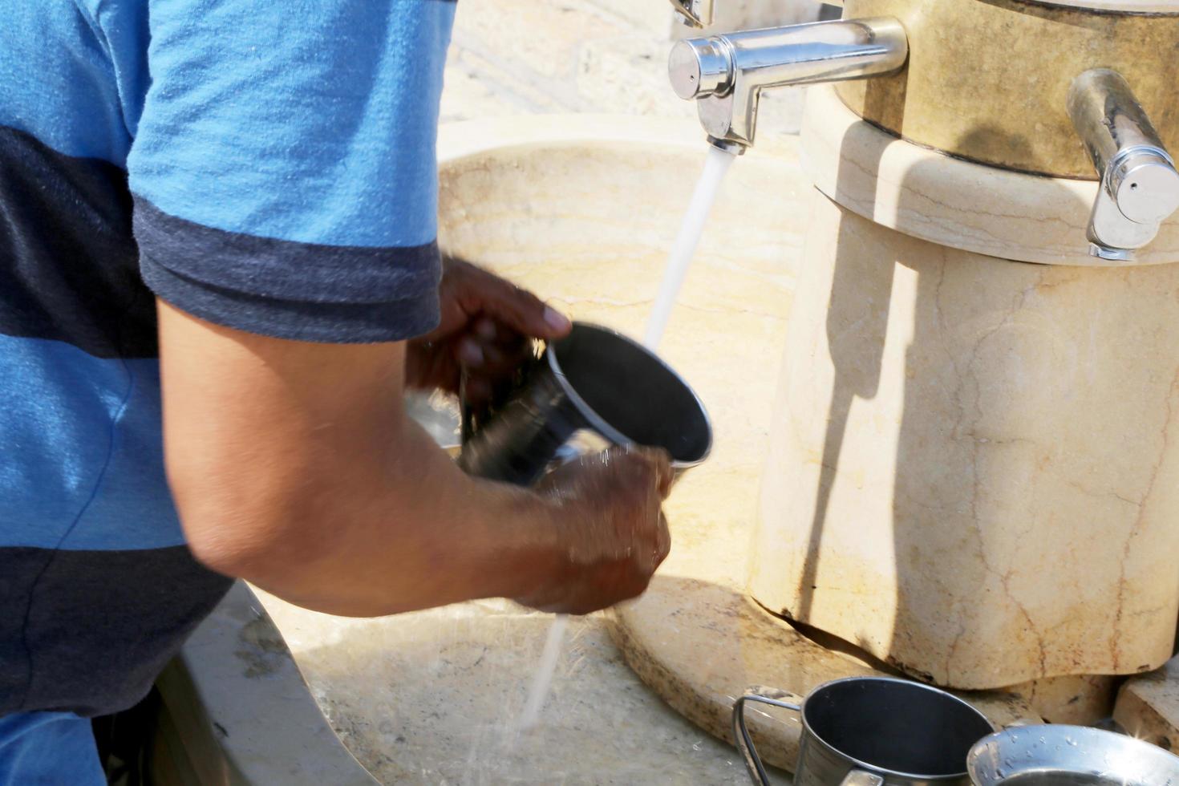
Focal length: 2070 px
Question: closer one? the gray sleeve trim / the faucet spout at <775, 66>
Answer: the gray sleeve trim

